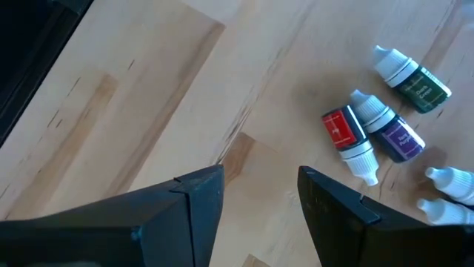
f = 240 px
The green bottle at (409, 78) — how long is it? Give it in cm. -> 4.8 cm.
